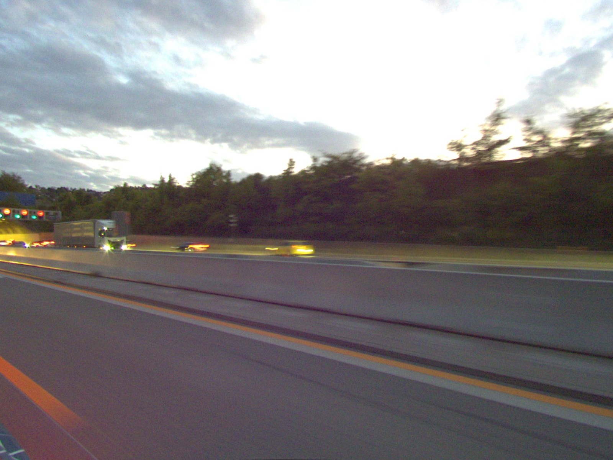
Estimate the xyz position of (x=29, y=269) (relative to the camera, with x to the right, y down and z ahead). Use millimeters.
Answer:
(-11684, 1630, 15573)

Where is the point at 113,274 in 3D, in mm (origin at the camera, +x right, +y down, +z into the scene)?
(-6148, 1367, 11906)

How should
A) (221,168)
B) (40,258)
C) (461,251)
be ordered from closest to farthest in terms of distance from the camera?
1. (40,258)
2. (461,251)
3. (221,168)

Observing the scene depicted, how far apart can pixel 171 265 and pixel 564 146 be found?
140 ft

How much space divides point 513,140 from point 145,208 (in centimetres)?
6189

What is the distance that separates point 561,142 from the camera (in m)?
39.6

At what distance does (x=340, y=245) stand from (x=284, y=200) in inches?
617

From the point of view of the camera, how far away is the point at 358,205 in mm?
42262

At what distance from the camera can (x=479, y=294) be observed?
5322 millimetres

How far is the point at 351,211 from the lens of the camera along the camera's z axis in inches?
1717

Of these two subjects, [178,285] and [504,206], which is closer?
[178,285]

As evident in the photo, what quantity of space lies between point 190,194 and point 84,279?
68.3m

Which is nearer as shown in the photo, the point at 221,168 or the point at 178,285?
the point at 178,285

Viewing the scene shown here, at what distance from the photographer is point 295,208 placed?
50.5 metres

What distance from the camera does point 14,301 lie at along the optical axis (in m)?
8.29

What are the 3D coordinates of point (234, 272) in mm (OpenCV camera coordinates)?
(-1613, 926, 8506)

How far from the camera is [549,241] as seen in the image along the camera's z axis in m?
30.0

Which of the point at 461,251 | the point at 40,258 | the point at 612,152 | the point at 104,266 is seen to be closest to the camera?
the point at 104,266

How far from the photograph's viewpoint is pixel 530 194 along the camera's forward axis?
32388 millimetres

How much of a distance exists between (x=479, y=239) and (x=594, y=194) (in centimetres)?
814

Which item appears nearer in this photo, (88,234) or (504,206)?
(504,206)

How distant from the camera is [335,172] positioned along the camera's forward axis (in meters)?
50.7

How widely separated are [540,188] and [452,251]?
29.6ft
